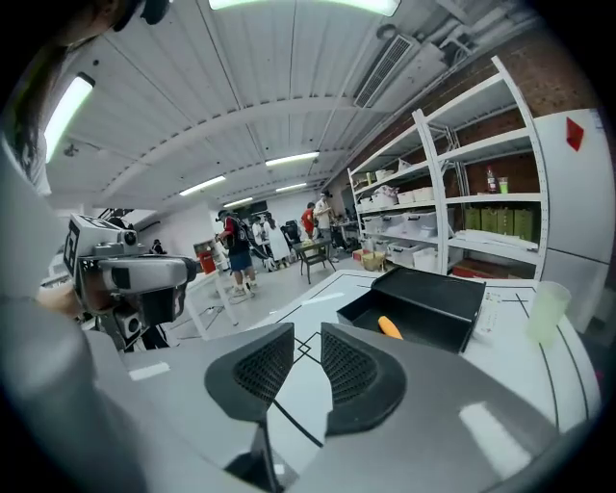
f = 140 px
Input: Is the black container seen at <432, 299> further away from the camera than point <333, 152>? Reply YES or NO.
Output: NO.
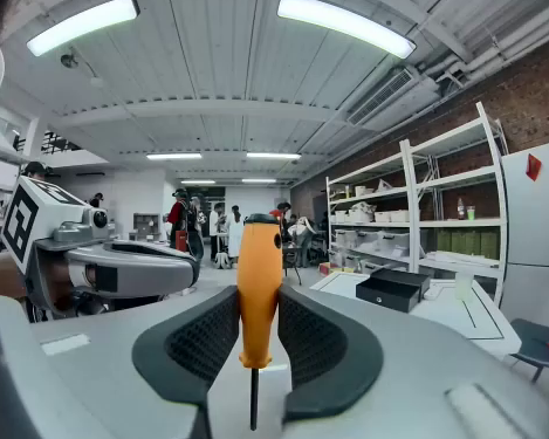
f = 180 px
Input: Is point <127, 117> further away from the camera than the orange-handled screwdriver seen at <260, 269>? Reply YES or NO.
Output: YES.
